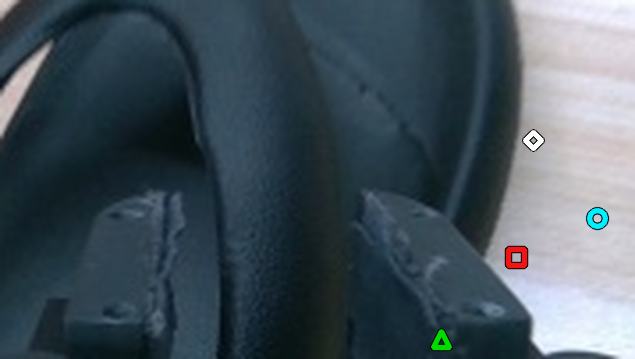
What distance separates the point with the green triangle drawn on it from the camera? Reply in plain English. Looks like 3.0 inches.
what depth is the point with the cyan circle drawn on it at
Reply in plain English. The point with the cyan circle drawn on it sits about 7.0 inches away.
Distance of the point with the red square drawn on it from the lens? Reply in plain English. Approximately 6.9 inches.
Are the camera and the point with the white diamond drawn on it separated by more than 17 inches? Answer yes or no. No.
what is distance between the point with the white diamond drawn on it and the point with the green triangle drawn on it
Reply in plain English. Looks like 4.7 inches.
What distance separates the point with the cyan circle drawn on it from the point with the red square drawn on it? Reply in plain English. approx 0.8 inches
